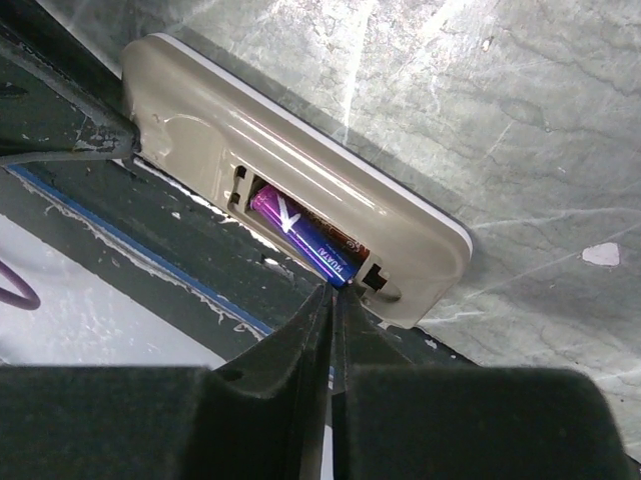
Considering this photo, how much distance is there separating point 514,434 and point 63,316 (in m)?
0.414

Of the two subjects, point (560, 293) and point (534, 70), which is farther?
point (560, 293)

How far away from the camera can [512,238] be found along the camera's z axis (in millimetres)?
132

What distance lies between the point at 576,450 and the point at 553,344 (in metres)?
0.139

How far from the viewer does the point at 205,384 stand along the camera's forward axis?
0.113 feet

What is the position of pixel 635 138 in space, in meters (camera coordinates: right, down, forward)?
(0.077, -0.025, 0.100)

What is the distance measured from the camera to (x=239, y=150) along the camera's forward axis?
0.451ft

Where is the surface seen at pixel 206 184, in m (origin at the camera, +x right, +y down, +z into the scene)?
(-0.039, -0.019, 0.154)

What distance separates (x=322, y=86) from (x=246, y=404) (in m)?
0.111

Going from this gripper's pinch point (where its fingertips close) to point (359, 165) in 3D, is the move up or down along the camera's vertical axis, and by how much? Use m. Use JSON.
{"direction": "up", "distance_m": 0.041}

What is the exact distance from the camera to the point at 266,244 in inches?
7.58

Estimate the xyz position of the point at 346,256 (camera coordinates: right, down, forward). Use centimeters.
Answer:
(0.9, 0.5, 14.4)

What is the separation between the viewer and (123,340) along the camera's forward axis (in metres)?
0.339

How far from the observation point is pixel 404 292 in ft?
0.454

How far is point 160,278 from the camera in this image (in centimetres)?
24.6

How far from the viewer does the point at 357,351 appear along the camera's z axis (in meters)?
0.086

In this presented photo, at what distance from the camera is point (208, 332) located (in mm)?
258

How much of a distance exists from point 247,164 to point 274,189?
12 millimetres

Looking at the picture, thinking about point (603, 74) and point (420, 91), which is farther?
point (420, 91)

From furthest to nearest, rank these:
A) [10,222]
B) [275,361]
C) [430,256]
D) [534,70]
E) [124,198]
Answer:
[10,222]
[124,198]
[430,256]
[534,70]
[275,361]

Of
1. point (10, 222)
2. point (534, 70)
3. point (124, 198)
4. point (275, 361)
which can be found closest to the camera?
point (275, 361)

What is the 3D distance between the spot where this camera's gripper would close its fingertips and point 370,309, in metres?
0.014

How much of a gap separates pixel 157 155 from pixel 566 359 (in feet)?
0.537

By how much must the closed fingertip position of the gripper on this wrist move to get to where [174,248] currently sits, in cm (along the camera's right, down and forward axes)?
(-8.0, -1.4, 8.1)

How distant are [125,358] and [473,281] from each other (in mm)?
310

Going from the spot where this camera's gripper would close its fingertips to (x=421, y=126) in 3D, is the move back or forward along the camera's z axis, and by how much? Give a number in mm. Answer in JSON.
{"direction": "back", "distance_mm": 24}

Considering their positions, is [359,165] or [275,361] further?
[359,165]
